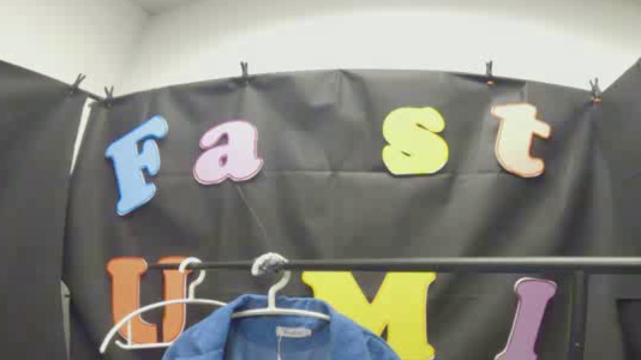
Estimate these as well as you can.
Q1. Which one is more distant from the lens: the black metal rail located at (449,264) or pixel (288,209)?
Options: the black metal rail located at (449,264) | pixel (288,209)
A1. pixel (288,209)

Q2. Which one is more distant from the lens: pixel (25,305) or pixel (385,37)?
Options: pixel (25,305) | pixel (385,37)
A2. pixel (385,37)

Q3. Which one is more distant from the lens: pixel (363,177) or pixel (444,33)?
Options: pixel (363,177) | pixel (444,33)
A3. pixel (444,33)

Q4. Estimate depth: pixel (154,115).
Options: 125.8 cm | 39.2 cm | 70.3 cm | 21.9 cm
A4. 125.8 cm

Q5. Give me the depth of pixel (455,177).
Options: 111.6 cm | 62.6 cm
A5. 111.6 cm

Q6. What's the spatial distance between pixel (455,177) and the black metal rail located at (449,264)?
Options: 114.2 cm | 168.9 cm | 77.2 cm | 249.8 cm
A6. 77.2 cm

